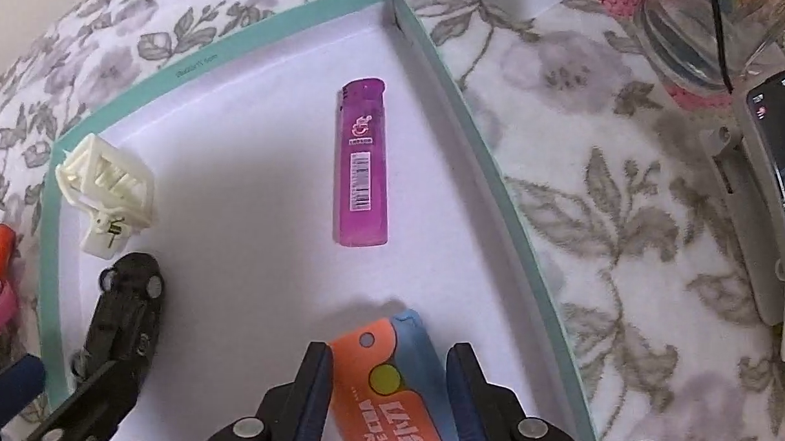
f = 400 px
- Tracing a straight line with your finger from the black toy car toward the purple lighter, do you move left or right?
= right
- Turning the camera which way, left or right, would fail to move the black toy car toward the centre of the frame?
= right
